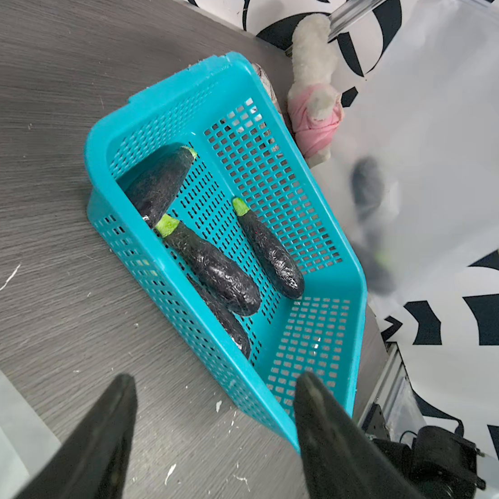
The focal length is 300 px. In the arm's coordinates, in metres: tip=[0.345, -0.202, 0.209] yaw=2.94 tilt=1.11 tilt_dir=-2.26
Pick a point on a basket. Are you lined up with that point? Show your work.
Basket: at (209, 110)
Spot straight below the gripper: (33, 381)
Offset right in the image ≈ 0.121 m
Offset up in the image ≈ 0.281 m
Image right, in the arm's axes = (cos(yaw), sin(yaw)) = (cos(2.94), sin(2.94)) = (-0.980, 0.200)
Image up, in the arm's axes = (-sin(yaw), cos(yaw)) = (-0.200, -0.980)
Move = offset right · image right + offset up · image up = 0.121 · (-0.980, 0.200) + 0.281 · (-0.200, -0.980) = (-0.175, -0.251) m
Goal = tip + move = (0.345, -0.202) + (-0.175, -0.251) = (0.170, -0.453) m
Distance to move = √((-0.175)² + (-0.251)²) = 0.306 m
Lined up (within 0.02 m)? 0.306 ≥ 0.02, so no
